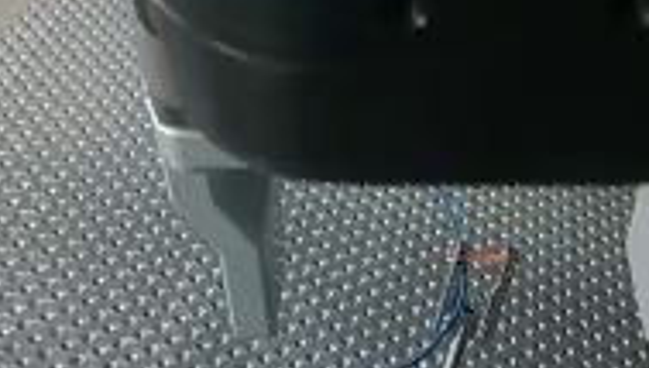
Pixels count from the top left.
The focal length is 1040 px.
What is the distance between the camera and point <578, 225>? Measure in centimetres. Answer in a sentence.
Seen from the camera, point <578, 225> lies at a depth of 81.0 cm.

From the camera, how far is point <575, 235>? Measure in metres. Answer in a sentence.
The camera is separated from point <575, 235> by 0.799 m.

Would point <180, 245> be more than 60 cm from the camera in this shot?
Yes.

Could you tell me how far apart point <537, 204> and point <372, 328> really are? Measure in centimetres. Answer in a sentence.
Measured point to point, point <537, 204> and point <372, 328> are 20.6 cm apart.

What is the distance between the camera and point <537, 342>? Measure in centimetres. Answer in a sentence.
The estimated depth of point <537, 342> from the camera is 70.2 cm.

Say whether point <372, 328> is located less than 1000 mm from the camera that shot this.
Yes.

